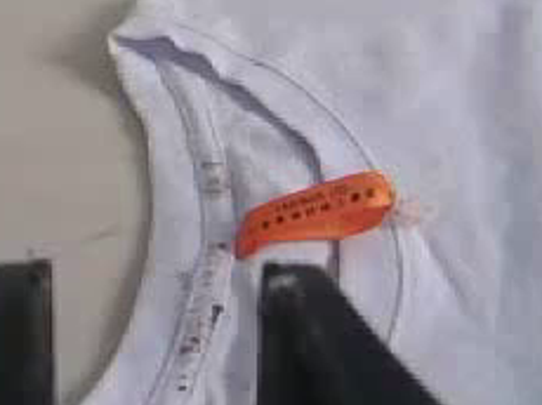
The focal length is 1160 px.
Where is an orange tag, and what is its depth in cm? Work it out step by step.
Pixel: (347, 206)
Edge pixels: (239, 237), (393, 193)
Apparent size = sqrt((393 - 239)**2 + (237 - 193)**2) = 160 px
Physical size ~ 4.9 cm
Depth = focal length * physical size / apparent size = 1160 * 4.9 / 160 = 35.5 cm
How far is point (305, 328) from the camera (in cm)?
9.9
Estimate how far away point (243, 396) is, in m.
0.315
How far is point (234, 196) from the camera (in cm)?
37.6
